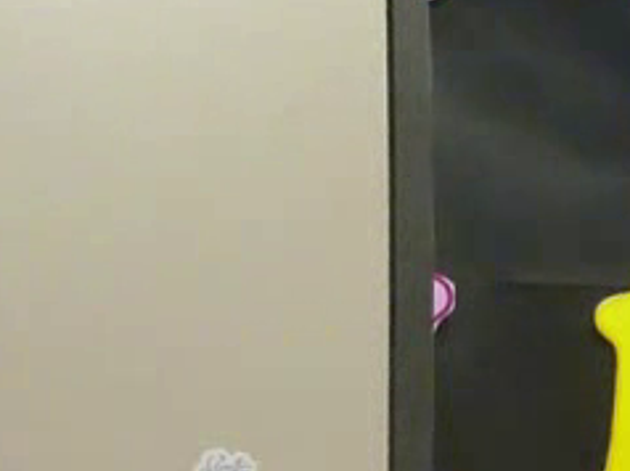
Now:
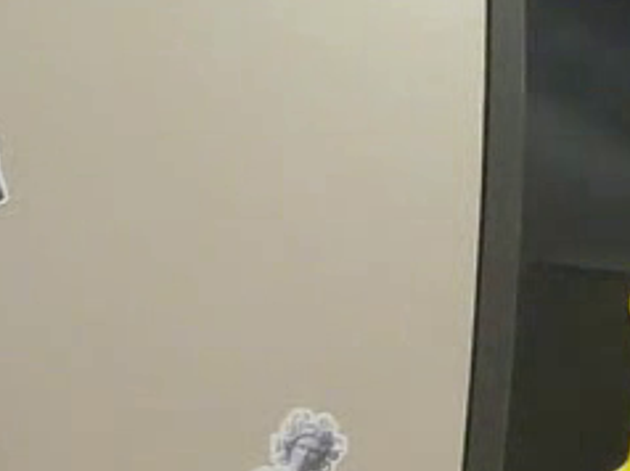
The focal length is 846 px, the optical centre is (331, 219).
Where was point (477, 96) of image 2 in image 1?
[383, 105]
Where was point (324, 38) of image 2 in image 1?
[220, 38]
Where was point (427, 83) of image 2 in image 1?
[330, 94]
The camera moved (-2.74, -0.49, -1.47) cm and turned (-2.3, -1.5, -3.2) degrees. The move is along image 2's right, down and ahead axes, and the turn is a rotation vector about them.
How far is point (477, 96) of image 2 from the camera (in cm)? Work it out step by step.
Match in image 1: (383, 105)
Lens distortion: too large to triangulate
Depth by eye ≈ 33.9 cm
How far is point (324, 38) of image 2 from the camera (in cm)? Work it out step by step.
Match in image 1: (220, 38)
Lens distortion: too large to triangulate
Depth by eye ≈ 34.6 cm
